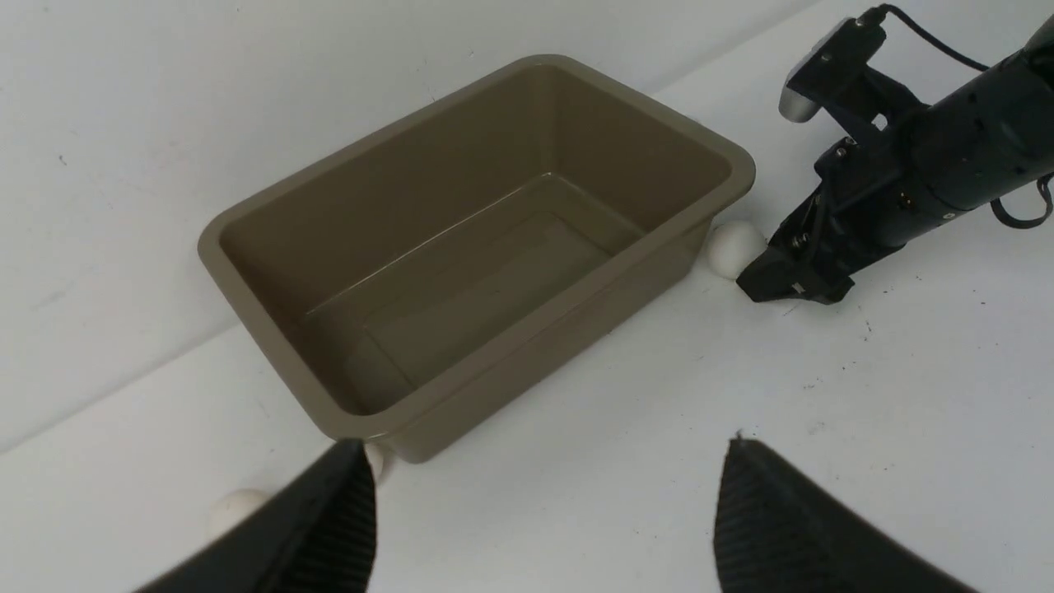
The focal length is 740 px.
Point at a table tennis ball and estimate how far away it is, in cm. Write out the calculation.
Pixel: (737, 241)
Edges: (711, 267), (752, 225)
Size in pixels = sqrt((752 - 711)^2 + (267 - 225)^2) = 59 px
Real size: about 4.1 cm
Depth = focal length * real size / size in pixels = 740 * 4.1 / 59 = 51.4 cm
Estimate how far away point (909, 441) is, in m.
0.438
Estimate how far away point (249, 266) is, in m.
0.490
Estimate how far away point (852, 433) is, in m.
0.444
